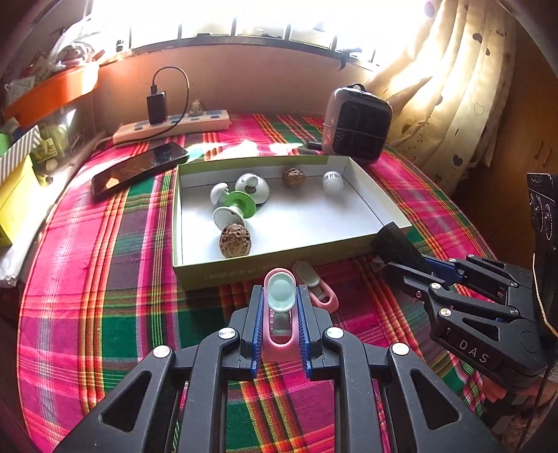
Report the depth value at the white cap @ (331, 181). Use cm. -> 26.2 centimeters
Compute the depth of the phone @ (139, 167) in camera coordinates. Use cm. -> 25.4 centimeters
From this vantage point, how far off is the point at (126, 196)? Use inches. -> 8.9 inches
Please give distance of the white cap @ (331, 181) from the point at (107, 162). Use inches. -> 15.0 inches
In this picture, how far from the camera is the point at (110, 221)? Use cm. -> 19.6 centimeters
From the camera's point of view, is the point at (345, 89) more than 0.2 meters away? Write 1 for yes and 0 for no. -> 1
